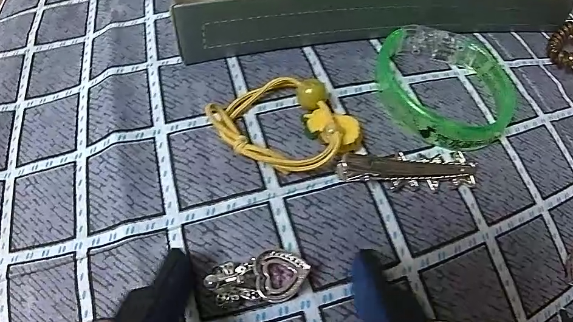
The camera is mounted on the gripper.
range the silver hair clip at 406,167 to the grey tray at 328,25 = 8.1 centimetres
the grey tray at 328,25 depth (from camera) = 17.7 centimetres
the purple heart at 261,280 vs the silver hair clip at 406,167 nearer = the purple heart
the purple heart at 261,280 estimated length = 3.5 centimetres
